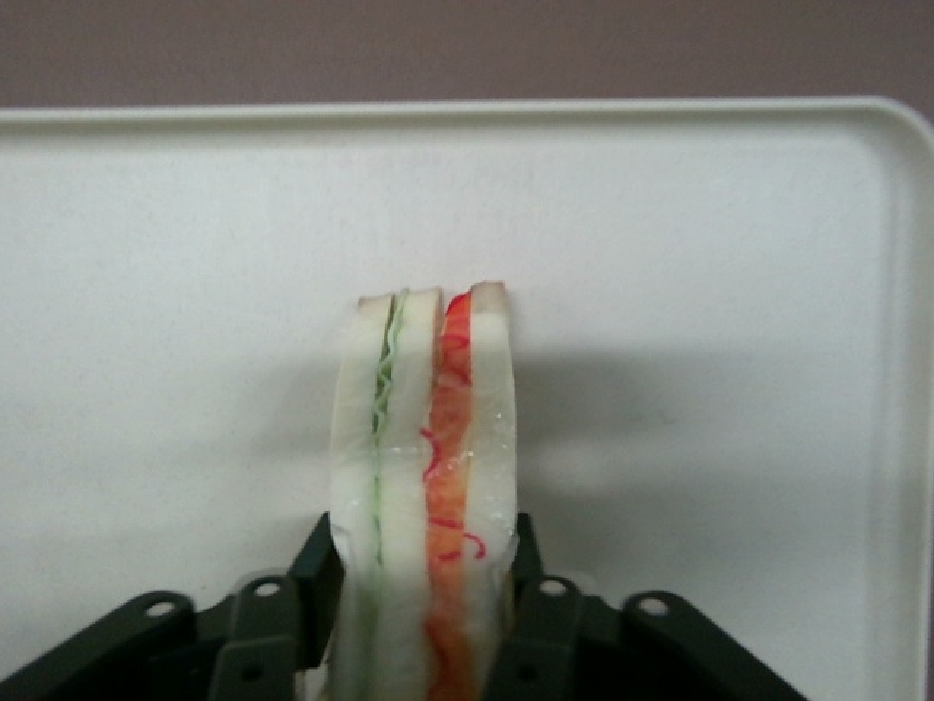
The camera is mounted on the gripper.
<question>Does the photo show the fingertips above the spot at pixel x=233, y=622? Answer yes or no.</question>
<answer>Yes.</answer>
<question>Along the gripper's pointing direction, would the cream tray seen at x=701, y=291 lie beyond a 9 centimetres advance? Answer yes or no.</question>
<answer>no</answer>
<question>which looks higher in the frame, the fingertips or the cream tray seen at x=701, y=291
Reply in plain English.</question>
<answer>The cream tray seen at x=701, y=291 is higher in the frame.</answer>
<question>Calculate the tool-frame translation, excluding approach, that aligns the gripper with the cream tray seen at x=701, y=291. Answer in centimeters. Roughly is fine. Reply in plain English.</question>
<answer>It's 9 centimetres to the right and 7 centimetres up.</answer>
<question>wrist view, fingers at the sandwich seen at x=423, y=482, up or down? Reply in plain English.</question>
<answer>Go up.</answer>
